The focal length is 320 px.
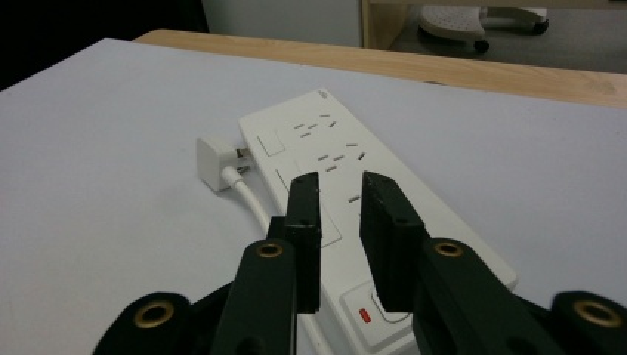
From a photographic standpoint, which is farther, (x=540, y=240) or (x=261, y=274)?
(x=540, y=240)

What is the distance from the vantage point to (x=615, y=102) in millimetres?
287

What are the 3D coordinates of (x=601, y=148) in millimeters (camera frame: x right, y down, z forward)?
(205, -20, 227)

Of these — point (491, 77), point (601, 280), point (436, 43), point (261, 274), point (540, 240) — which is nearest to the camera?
point (261, 274)

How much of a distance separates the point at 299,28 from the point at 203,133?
1.269 meters

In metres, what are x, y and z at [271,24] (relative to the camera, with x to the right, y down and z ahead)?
(-0.188, -0.691, 1.450)

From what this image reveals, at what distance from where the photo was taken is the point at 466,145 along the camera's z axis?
0.249 meters

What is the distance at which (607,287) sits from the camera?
163 mm

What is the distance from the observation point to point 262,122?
0.266 meters

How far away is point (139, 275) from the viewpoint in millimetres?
207

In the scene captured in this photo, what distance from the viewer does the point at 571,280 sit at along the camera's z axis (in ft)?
0.551

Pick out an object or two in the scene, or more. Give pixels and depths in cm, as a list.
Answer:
- strip (348, 161): 21.8 cm
- plug (215, 161): 23.2 cm
- red switch (363, 315): 14.5 cm

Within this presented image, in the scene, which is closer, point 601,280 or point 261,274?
point 261,274

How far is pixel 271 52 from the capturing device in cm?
46.1

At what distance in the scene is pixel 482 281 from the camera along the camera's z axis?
60 mm

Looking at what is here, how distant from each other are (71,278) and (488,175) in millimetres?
293

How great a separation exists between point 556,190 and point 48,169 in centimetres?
42.6

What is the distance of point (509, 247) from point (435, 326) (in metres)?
0.148
